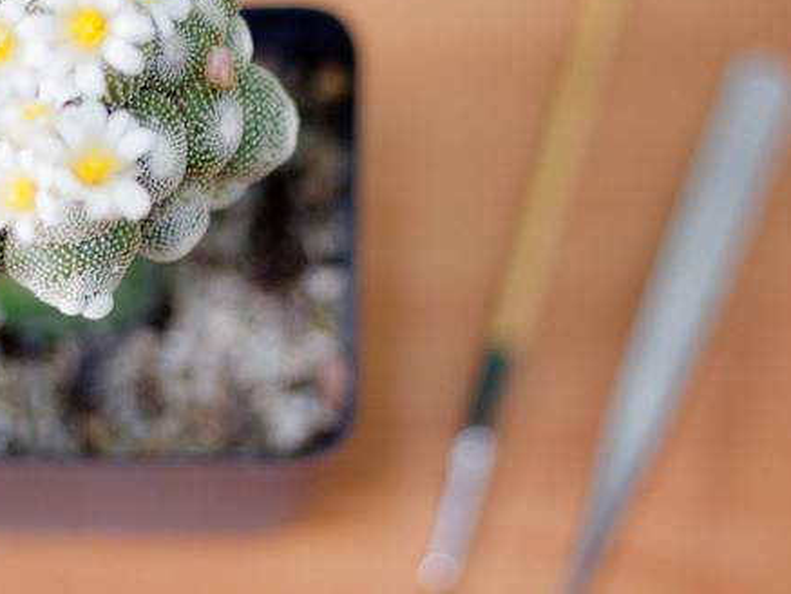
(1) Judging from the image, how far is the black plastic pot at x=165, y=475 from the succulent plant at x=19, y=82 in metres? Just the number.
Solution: 0.074
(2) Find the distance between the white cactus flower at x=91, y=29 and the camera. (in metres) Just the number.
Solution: 0.141
